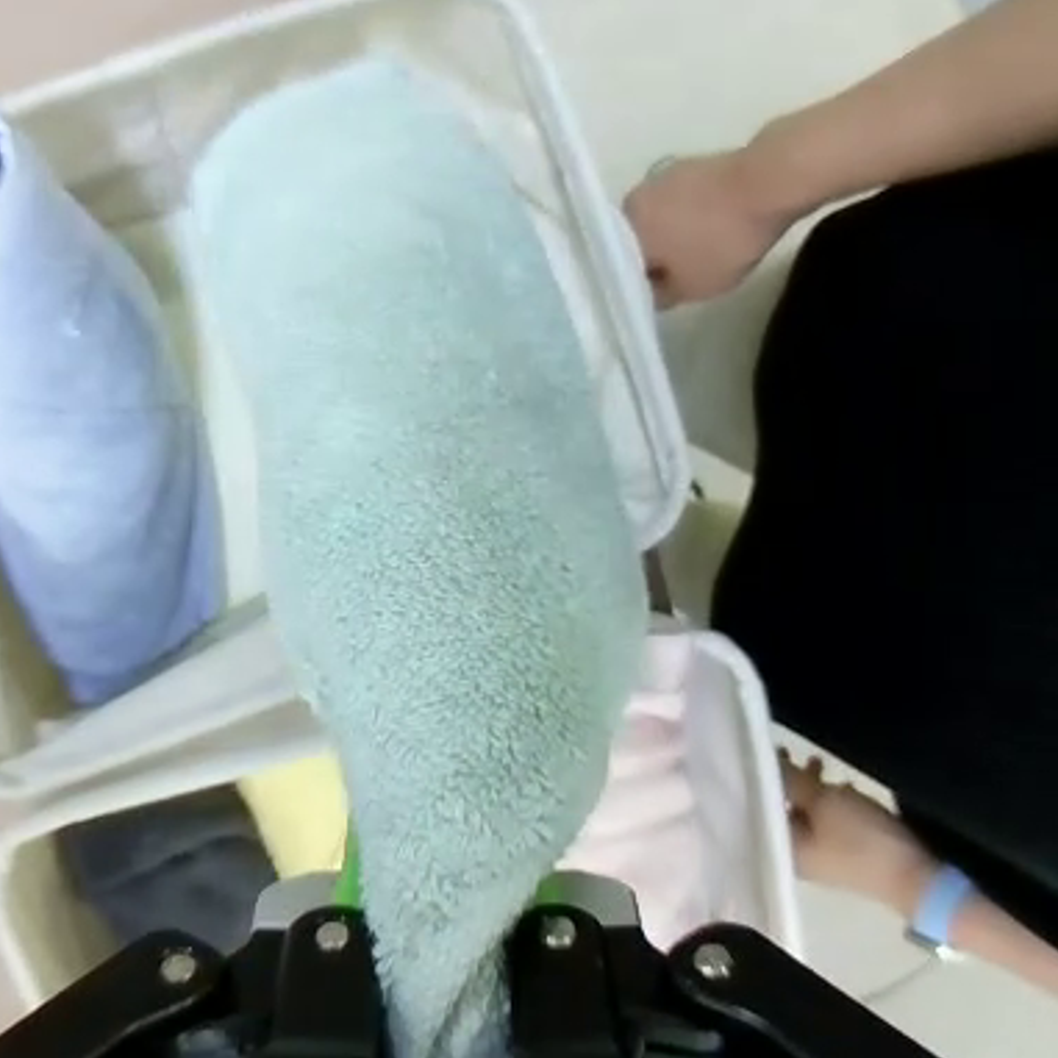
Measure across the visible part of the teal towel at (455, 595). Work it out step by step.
Physical span ≈ 4.8 cm
Edge pixels: (284, 637), (635, 551)
Apparent span = sqrt((635 - 284)^2 + (637 - 551)^2) = 361 px
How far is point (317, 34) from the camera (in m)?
0.335
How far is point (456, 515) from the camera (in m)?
0.124
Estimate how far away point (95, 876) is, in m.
0.361
